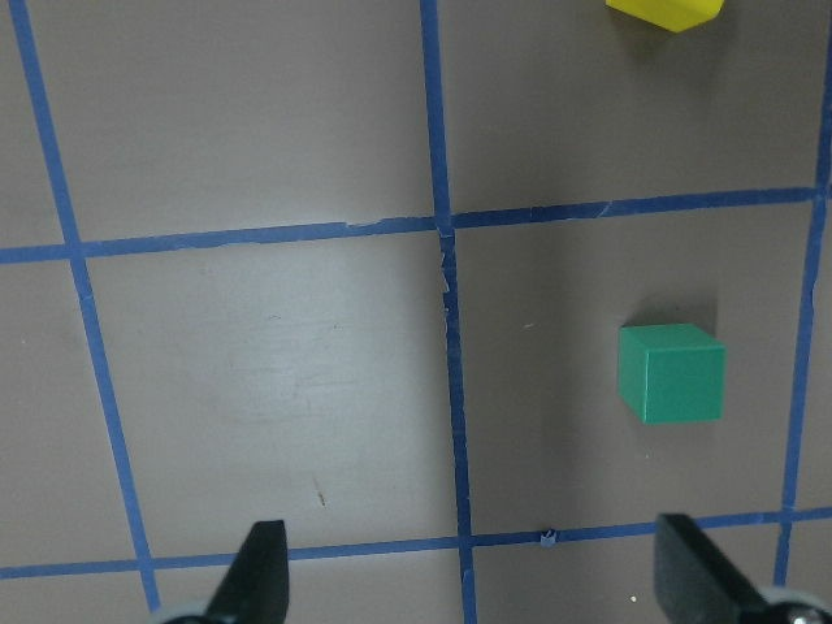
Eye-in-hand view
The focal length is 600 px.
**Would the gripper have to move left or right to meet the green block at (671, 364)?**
The answer is right.

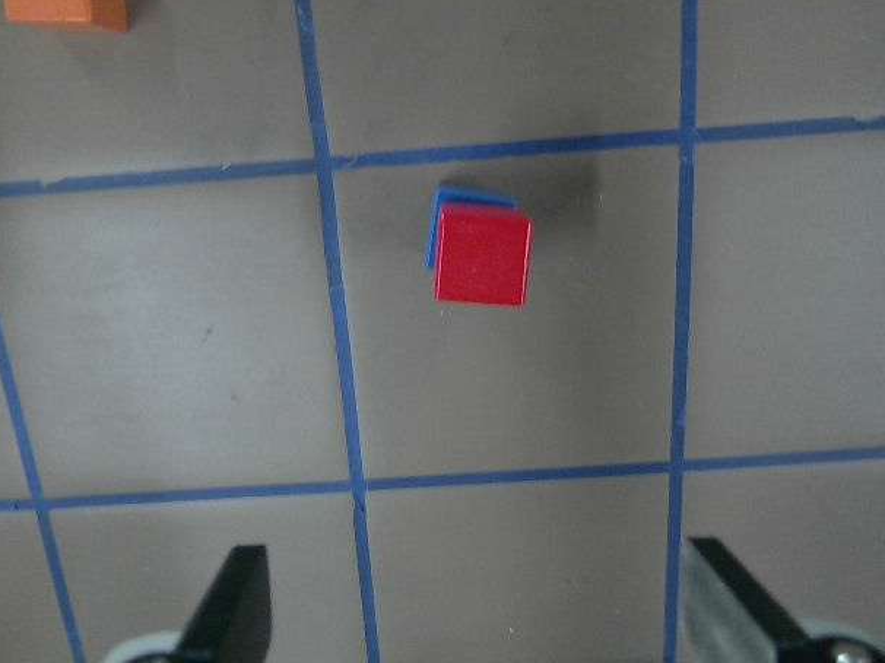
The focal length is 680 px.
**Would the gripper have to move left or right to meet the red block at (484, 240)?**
The answer is right.

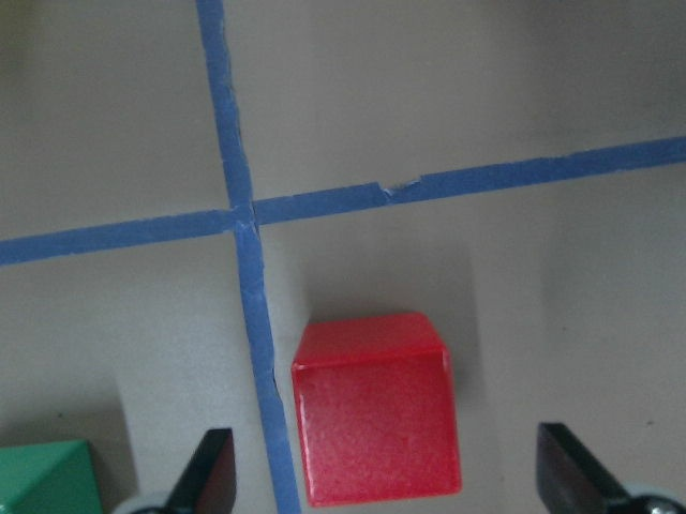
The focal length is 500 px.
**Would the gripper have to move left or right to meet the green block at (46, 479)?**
The answer is left.

